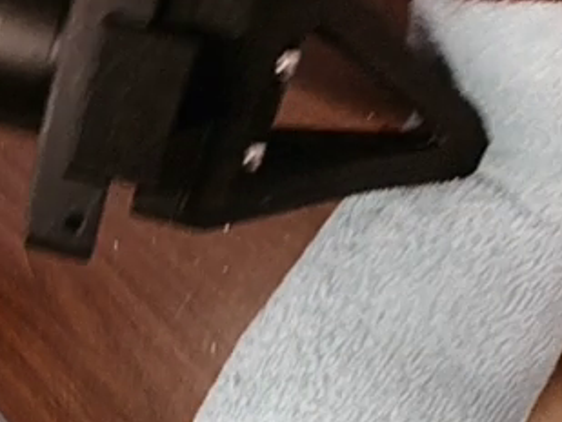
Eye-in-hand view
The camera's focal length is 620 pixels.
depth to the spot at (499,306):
147 millimetres
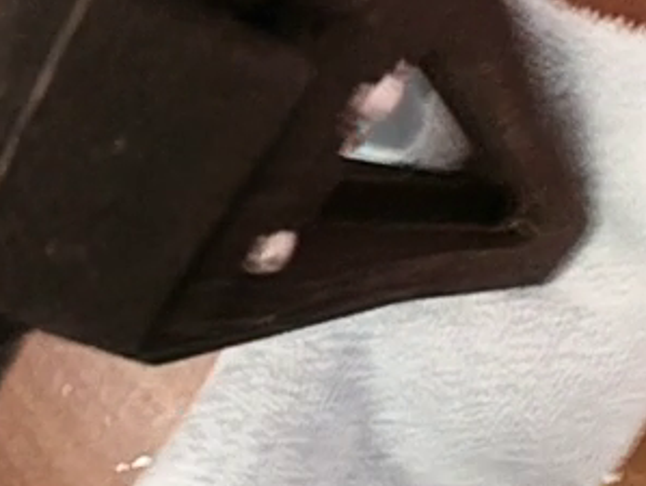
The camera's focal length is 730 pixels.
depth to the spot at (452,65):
80 millimetres
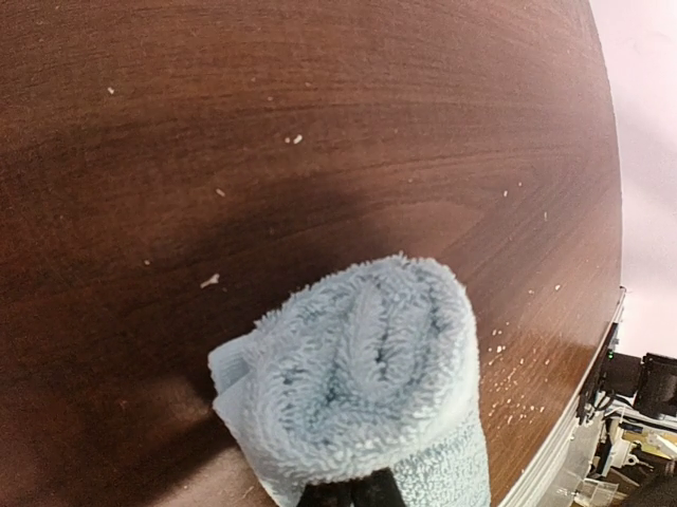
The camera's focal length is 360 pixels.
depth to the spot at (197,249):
86 millimetres
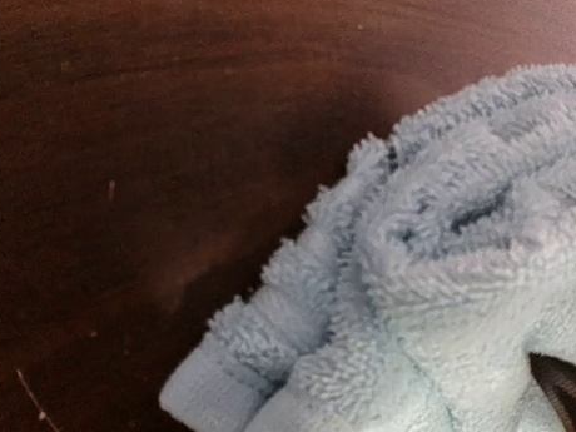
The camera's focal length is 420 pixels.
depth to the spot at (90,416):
64 millimetres
